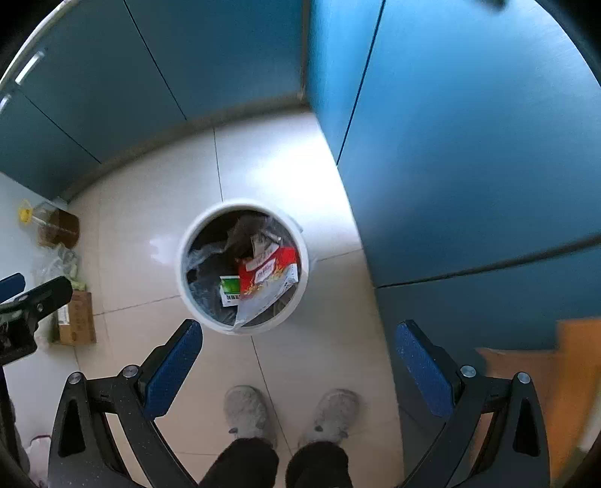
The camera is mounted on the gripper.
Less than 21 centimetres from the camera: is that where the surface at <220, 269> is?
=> no
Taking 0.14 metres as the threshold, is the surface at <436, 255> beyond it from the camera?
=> yes
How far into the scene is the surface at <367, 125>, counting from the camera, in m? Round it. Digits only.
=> 0.37
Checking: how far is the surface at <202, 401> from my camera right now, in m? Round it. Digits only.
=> 0.60
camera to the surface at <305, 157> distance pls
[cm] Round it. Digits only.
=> 74
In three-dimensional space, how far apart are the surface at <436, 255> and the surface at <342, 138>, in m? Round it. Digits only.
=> 0.38
